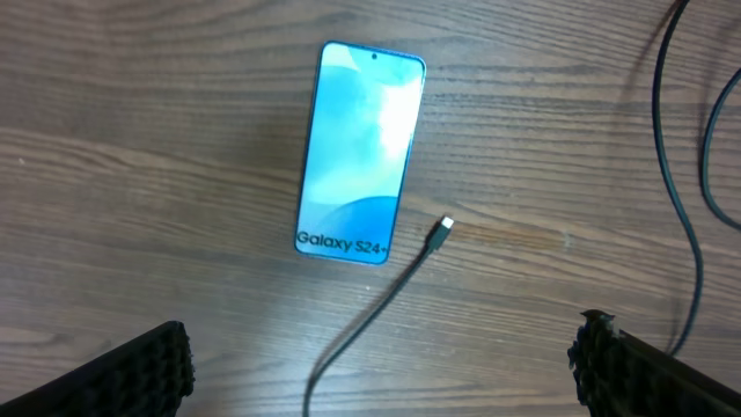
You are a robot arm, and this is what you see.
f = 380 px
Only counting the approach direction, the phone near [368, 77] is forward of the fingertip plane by 0.207 meters.
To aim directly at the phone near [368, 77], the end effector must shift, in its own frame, up.
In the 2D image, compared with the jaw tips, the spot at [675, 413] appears lower.
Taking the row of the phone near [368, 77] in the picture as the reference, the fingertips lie below it.
